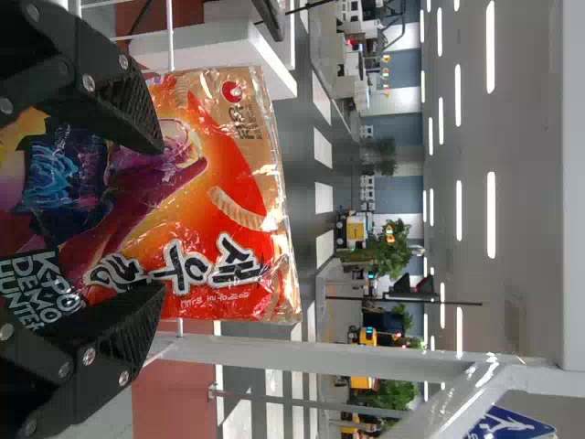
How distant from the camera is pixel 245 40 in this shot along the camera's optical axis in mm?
1546

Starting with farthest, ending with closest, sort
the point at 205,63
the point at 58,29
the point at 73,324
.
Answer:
the point at 205,63
the point at 73,324
the point at 58,29

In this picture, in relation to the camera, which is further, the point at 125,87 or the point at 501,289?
the point at 501,289

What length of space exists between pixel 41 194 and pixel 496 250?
4.967m

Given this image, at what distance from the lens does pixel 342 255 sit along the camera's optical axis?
22.149 feet

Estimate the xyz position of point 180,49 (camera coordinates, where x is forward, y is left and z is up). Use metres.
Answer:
(1.587, 0.515, 0.745)

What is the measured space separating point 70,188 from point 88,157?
1.8 cm

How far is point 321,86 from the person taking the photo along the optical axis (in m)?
5.858

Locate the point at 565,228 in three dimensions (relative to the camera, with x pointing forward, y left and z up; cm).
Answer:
(19.8, -14.9, -0.6)

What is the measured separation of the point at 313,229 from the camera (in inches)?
206.53

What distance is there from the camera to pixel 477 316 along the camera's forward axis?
5.099 metres

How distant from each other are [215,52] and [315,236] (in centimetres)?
393.4

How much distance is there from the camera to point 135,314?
0.134 meters

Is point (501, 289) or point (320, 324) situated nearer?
point (501, 289)

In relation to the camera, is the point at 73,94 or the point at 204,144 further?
the point at 204,144

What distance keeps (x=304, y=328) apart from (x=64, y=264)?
4.813 meters

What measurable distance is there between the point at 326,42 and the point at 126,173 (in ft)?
20.457

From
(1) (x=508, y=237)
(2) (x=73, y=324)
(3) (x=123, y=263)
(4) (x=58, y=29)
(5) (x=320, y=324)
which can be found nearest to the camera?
(4) (x=58, y=29)

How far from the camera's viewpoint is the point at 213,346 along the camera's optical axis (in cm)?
25.3

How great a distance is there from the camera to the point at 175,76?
21.1 cm

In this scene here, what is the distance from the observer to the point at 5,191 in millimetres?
170

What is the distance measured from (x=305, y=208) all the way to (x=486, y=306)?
2.736 metres

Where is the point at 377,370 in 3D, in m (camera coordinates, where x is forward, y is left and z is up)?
(0.235, -0.053, -0.101)
